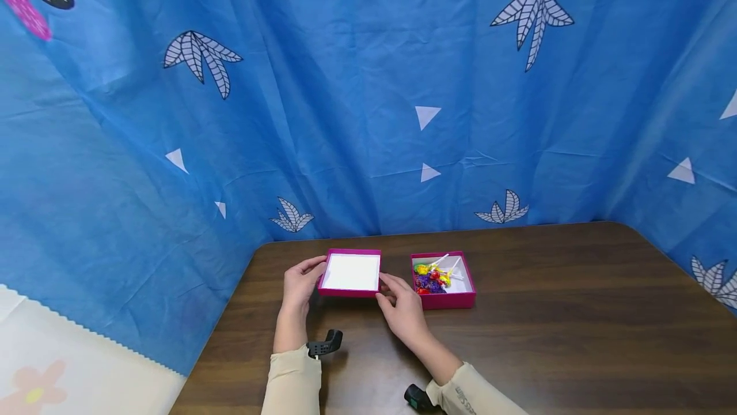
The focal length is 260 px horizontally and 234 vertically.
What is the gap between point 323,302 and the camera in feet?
1.95

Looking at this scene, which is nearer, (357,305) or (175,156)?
(175,156)

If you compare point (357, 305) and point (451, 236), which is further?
point (451, 236)

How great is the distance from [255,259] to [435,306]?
49.1 centimetres

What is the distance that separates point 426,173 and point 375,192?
0.13 meters

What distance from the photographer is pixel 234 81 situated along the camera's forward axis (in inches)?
20.57

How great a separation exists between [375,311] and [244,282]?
357mm

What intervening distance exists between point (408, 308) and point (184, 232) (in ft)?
1.39

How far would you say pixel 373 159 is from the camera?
57.9 cm

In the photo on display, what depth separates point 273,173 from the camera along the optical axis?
2.143 ft

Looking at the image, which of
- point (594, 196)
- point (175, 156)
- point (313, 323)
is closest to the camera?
point (175, 156)

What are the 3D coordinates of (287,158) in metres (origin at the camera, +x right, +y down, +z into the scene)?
(-0.182, -0.122, 0.591)

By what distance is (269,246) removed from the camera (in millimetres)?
764

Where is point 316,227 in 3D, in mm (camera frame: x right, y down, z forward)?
(-150, 61, 755)

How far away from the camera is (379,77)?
19.00 inches

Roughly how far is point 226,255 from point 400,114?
0.51 meters

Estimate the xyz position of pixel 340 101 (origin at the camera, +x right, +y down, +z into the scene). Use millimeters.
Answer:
(-54, -221, 497)

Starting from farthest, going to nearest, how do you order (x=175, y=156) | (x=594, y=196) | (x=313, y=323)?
(x=594, y=196), (x=313, y=323), (x=175, y=156)

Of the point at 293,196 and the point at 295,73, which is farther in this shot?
the point at 293,196

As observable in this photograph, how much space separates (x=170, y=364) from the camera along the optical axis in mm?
461

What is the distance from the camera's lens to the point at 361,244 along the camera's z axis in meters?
0.77

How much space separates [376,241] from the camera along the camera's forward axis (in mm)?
765

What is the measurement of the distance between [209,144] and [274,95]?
7.96 inches
